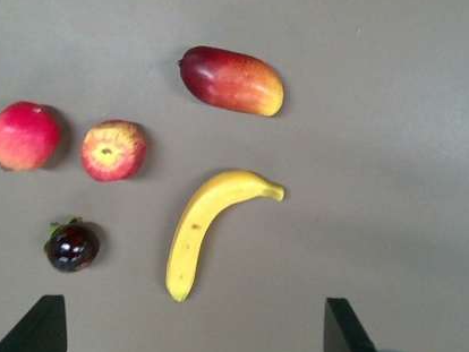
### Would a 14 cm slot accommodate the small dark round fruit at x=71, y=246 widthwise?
Yes.

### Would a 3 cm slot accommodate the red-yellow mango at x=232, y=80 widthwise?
No.

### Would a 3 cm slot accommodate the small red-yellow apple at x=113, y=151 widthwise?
No.

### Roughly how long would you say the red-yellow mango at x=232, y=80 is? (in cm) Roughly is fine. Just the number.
12

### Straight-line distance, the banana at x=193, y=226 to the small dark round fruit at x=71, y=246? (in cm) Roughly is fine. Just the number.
15

